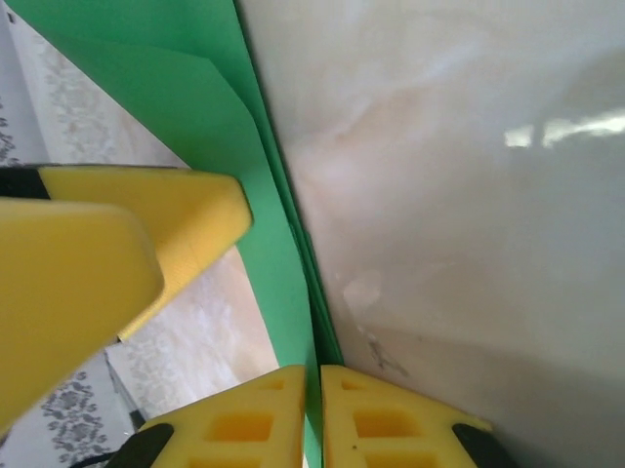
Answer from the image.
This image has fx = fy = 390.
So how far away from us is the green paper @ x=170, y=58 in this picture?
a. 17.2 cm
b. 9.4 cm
b
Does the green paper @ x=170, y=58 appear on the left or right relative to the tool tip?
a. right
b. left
b
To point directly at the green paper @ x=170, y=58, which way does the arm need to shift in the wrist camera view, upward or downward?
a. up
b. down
a
